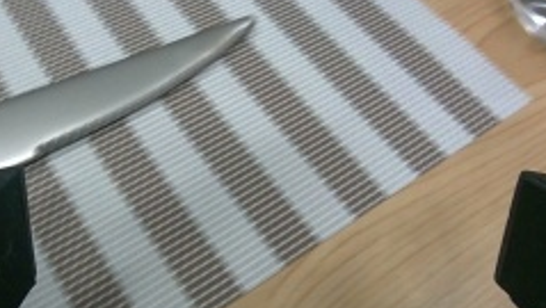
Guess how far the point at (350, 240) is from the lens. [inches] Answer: 5 in.
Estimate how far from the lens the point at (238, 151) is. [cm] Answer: 13 cm.
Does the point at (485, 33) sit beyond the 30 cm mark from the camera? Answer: No.
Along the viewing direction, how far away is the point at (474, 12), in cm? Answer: 17 cm.
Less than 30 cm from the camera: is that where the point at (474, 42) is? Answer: Yes.
